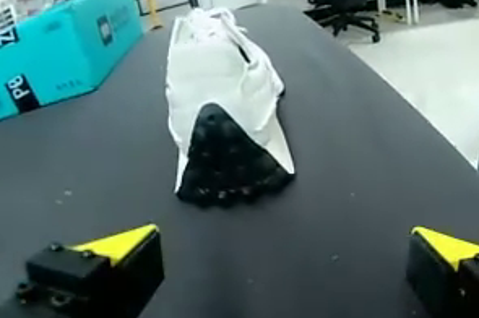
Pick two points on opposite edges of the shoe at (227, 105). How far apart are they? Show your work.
True span ≈ 7.6 cm
Edge pixels: (169, 112), (276, 101)
Span in the image = sqrt((276 - 169)^2 + (112 - 101)^2) = 108 px
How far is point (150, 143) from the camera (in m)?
0.341
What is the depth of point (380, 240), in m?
0.192
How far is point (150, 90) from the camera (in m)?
0.481
